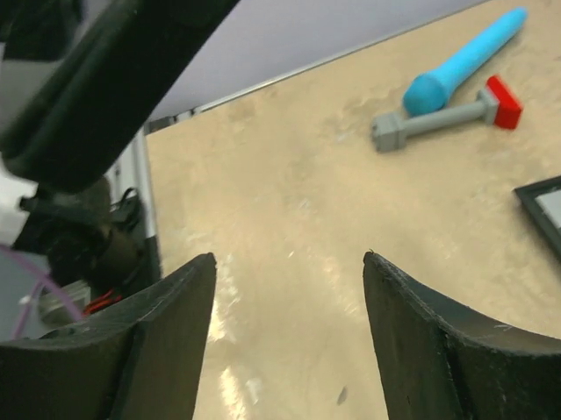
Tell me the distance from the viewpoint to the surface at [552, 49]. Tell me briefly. About 19 inches from the camera.
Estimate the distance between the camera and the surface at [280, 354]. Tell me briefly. The camera is 14 inches from the surface at [280, 354].
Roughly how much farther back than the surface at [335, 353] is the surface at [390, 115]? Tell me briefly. 4 inches farther.
